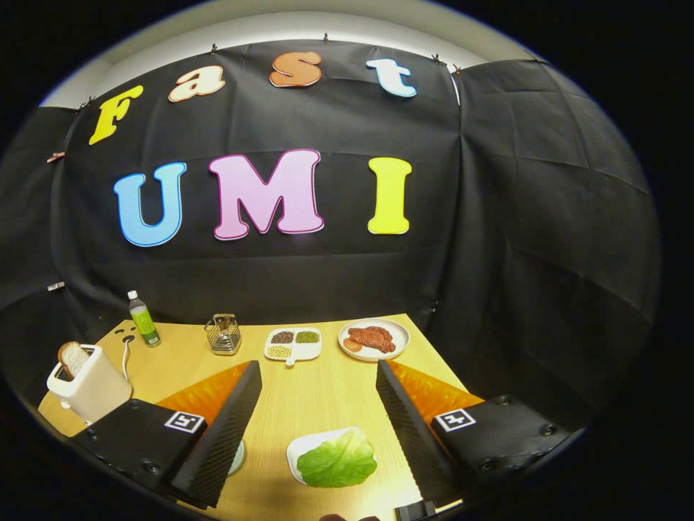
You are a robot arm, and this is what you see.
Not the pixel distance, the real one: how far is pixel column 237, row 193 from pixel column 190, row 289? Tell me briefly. The distance is about 0.424 meters.
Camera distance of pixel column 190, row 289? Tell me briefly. It's roughly 0.708 meters from the lens.
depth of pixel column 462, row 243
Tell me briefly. 0.870 meters.
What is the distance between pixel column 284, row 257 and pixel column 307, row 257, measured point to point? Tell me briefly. Around 0.077 meters, point to point.
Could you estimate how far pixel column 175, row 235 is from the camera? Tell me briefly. 0.651 meters, roughly.
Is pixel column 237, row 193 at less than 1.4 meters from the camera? yes
